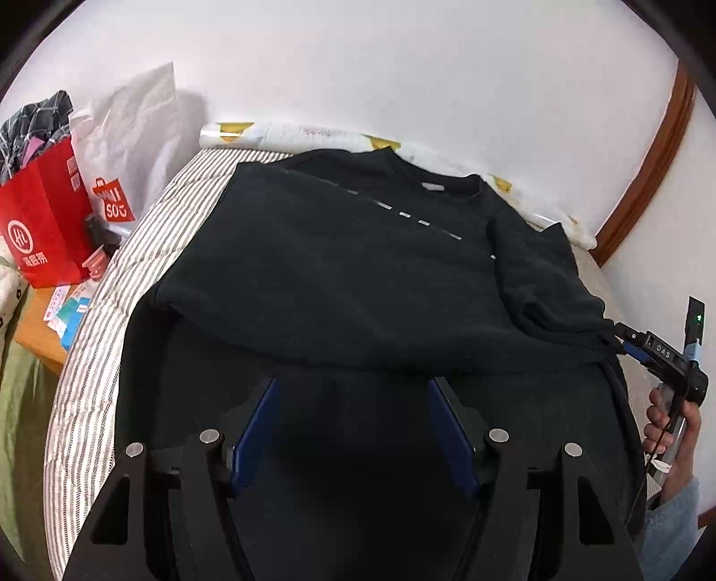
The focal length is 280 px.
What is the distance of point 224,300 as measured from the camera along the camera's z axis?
18.1 centimetres

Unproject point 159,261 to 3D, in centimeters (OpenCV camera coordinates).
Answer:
(-18.2, -4.3, 21.0)

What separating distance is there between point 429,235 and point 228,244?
0.211 metres

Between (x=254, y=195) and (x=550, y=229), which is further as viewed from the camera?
(x=550, y=229)

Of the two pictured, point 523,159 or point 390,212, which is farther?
point 523,159

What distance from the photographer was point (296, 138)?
14.05 inches

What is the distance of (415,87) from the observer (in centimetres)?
32.5

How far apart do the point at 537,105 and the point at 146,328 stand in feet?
2.005

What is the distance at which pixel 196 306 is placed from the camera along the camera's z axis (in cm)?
17.0

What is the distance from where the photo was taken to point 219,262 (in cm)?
19.5

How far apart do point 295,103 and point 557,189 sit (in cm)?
53.7

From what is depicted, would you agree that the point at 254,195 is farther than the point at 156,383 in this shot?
Yes

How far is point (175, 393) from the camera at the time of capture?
5.77 inches

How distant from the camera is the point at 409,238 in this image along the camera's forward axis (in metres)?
0.284

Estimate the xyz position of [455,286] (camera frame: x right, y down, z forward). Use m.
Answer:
(0.099, -0.020, 0.256)

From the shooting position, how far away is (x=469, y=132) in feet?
1.235

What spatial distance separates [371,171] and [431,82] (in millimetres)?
198

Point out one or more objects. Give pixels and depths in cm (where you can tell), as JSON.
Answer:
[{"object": "red paper bag", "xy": [45, 224]}, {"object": "black sweatshirt", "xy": [340, 268], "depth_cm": 23.3}, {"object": "white shopping bag", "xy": [130, 134]}, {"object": "patterned white blanket", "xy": [322, 134], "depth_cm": 36.4}]
